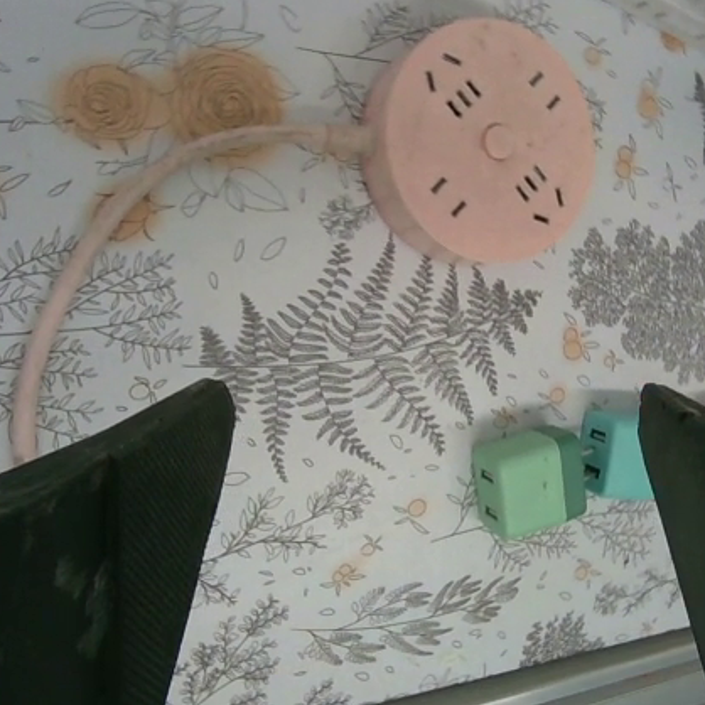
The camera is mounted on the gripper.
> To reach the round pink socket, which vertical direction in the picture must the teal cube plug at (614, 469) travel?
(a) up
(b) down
(a) up
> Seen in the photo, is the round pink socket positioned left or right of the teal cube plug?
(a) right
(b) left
(b) left
